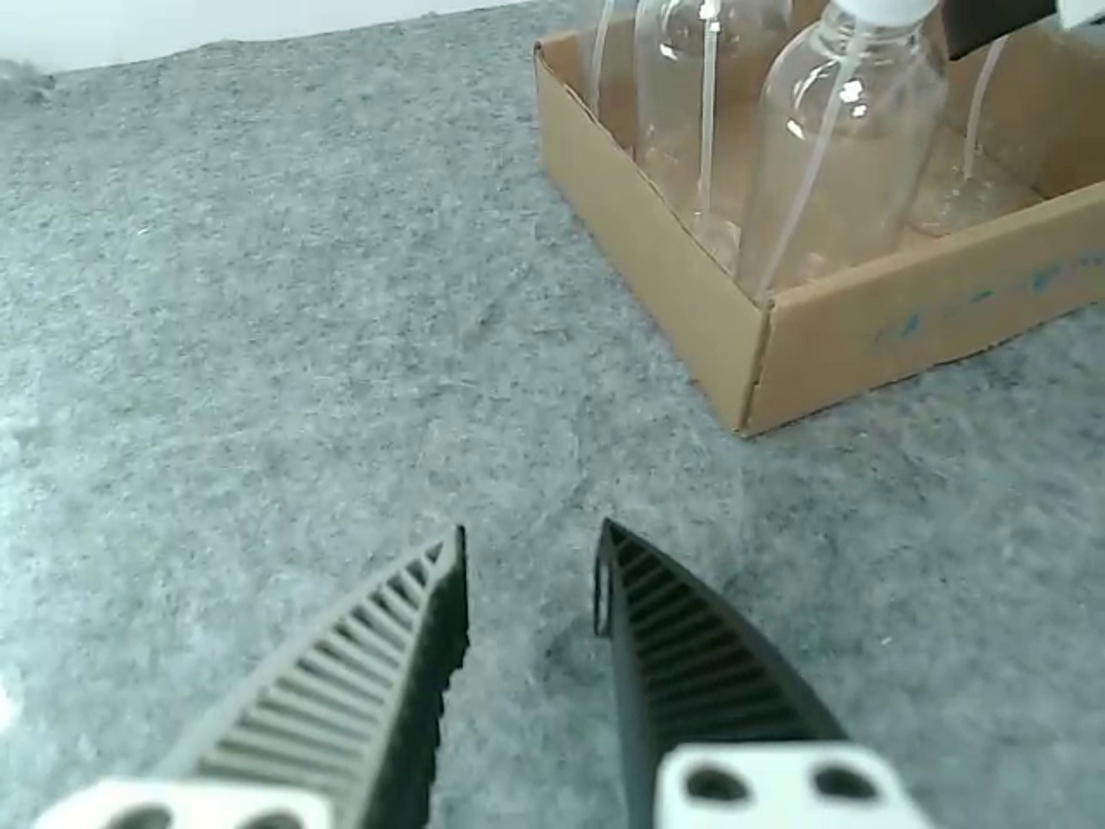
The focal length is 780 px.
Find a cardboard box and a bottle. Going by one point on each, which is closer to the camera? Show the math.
Cardboard box: at (834, 337), depth: about 20.5 cm
Bottle: at (853, 99), depth: about 17.3 cm
Comparison: 17.3 < 20.5
Closer to the camera: bottle
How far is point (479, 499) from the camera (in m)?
0.226
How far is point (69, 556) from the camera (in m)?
0.227
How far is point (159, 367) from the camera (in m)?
0.273
